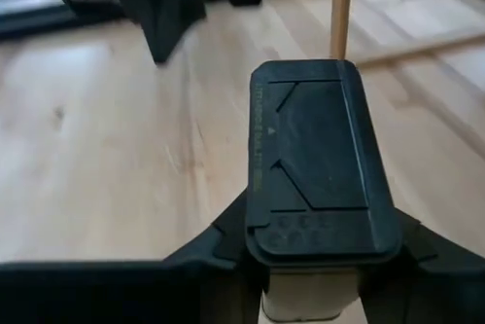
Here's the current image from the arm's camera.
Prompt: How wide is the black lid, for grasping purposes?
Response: 3.3 centimetres

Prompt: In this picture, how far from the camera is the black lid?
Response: 6.8 centimetres

